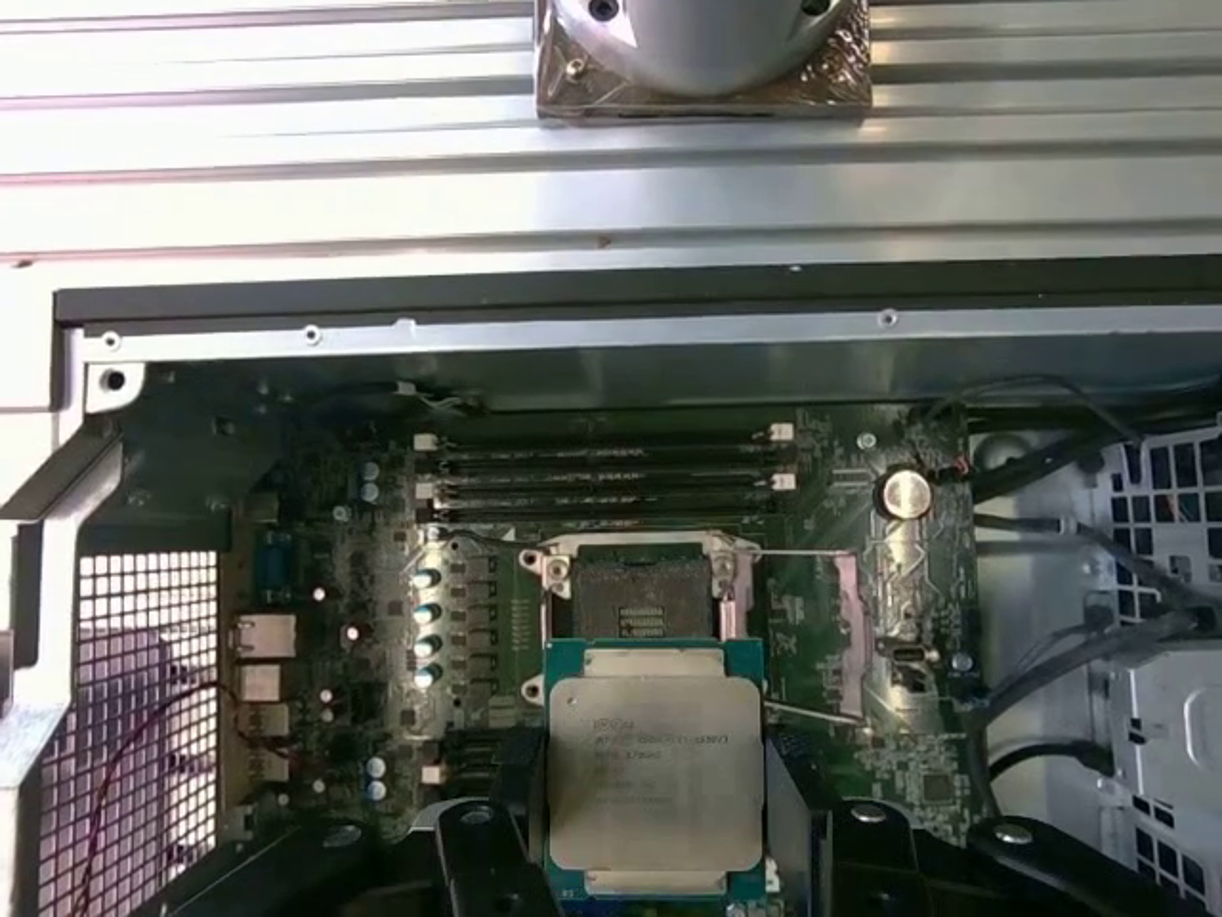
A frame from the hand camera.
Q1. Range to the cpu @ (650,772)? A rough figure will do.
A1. About 15cm

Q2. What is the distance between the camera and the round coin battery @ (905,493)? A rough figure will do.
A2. About 32cm

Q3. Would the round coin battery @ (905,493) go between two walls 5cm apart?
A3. Yes

